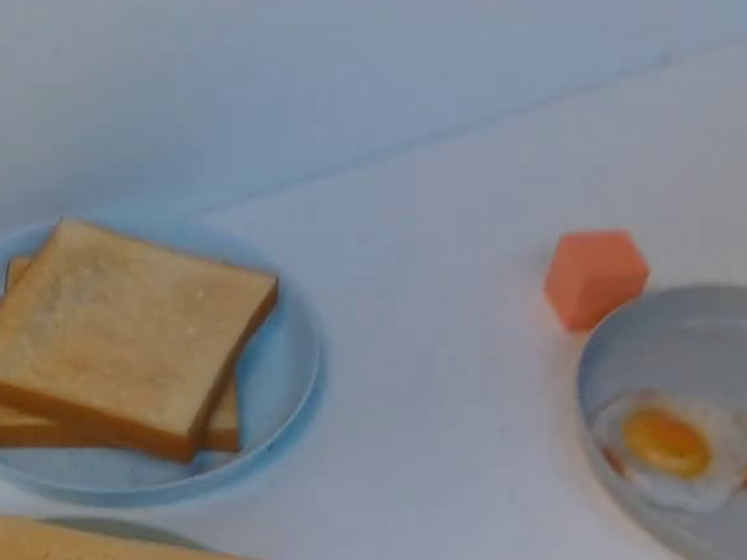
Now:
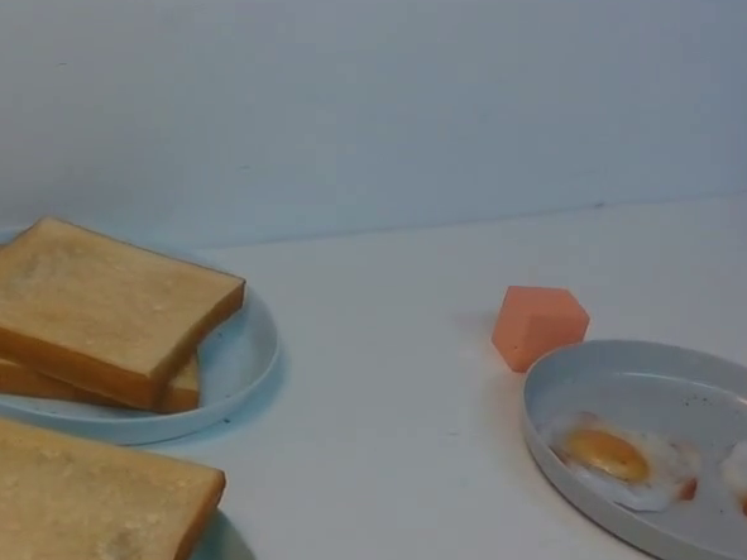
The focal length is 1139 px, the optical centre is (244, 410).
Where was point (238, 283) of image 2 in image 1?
[271, 282]
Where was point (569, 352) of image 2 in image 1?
[627, 310]
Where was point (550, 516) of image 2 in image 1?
[606, 521]
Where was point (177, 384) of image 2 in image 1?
[216, 424]
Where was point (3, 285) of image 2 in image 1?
[28, 328]
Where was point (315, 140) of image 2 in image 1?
[344, 81]
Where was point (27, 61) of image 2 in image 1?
[24, 64]
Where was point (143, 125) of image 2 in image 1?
[157, 103]
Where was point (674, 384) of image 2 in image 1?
[738, 333]
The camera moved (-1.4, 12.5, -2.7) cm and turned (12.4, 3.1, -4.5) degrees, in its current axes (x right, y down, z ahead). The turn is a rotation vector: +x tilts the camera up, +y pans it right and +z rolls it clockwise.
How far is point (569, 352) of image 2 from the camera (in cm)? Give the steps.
Same point in image 1: (627, 310)
Lens distortion: small
Without the rotation = (627, 310) rotated by (-12.4, -3.1, 4.5) degrees = (559, 585)
Disparity in y = 585 - 352 = 233 px
Pixels from centre = 585 - 410 = 175 px
Depth = (focal length * move down - pixels from centre * move ahead) / disparity = (1139 * 12.5 - 175 * (-2.7)) / 233 = (14237.5 - (-472.5)) / 233 = 14710 / 233 = 63.1 cm
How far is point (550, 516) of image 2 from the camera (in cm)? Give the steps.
Same point in image 1: (606, 521)
Lens distortion: small
Without the rotation = (606, 521) rotated by (-12.4, -3.1, 4.5) degrees = (535, 803)
Disparity in y = 803 - 516 = 287 px
Pixels from centre = 803 - 410 = 393 px
Depth = (focal length * move down - pixels from centre * move ahead) / disparity = (1139 * 12.5 - 393 * (-2.7)) / 287 = (14237.5 - (-1061.1)) / 287 = 15298.6 / 287 = 53.3 cm
